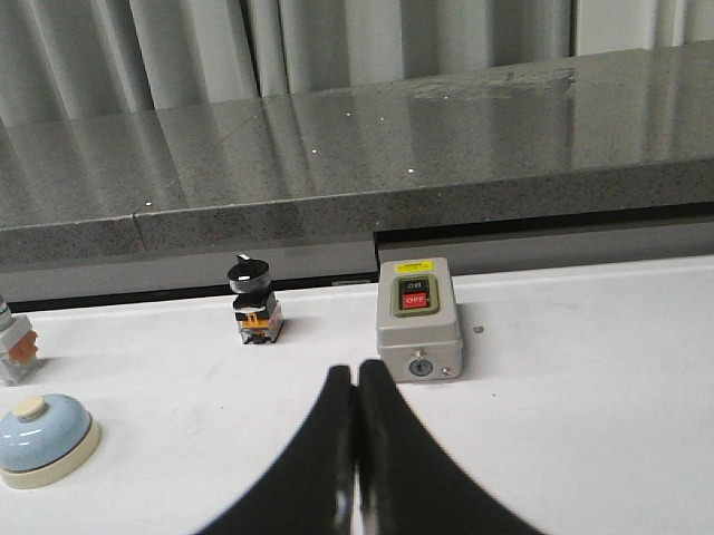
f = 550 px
The depth at the spot at 427,161 is fifty-six centimetres.
The depth at the spot at 388,49 is one hundred six centimetres.
The depth at the spot at 143,318 is fifty-four centimetres.
The depth at the spot at 252,352 is forty-six centimetres.
The depth at the spot at 499,291 is fifty centimetres.
The depth at the spot at 610,366 is thirty-nine centimetres.
From where the picture was taken, the spot at 58,470 is about thirty-six centimetres away.
